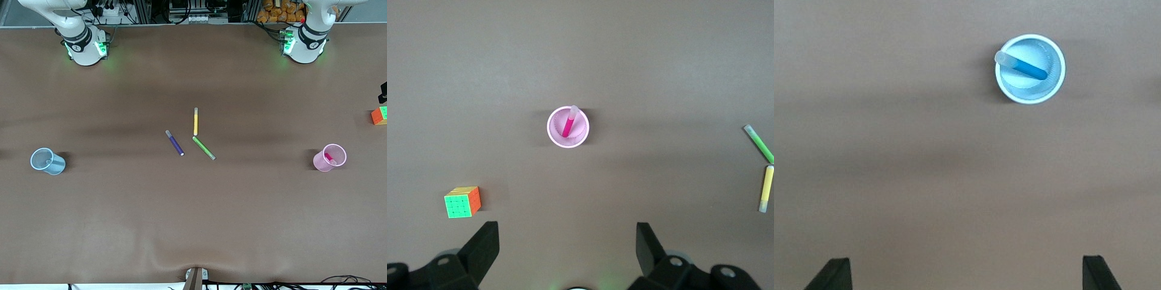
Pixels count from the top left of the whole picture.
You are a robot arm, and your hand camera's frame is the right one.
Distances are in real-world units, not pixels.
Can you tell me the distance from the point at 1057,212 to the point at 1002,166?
0.398ft

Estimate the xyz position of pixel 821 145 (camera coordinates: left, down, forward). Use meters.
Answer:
(0.234, 0.000, 0.651)

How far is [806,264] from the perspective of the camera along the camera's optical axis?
2.348ft

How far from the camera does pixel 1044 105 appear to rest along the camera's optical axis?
1.971 feet

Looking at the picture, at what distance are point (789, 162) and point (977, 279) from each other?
371mm

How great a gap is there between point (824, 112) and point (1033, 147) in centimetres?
33.8

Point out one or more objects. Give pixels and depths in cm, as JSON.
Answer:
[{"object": "blue marker", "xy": [1026, 66], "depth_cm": 53.3}, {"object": "blue cup", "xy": [1057, 78], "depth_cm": 50.1}]

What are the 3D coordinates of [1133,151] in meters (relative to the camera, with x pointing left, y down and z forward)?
(-0.263, 0.011, 0.607)

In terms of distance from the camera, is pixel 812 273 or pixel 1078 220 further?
pixel 812 273

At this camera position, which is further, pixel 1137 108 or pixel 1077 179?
pixel 1077 179

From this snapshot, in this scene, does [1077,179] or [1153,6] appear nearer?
[1153,6]

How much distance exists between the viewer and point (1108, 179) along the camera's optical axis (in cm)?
62.4

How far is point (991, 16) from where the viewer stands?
1.874 ft

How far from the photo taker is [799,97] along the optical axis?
63.2 centimetres

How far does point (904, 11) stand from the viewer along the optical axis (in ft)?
1.905

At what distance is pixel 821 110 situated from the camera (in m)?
0.635

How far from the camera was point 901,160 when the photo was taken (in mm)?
646

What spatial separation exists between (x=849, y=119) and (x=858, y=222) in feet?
0.581
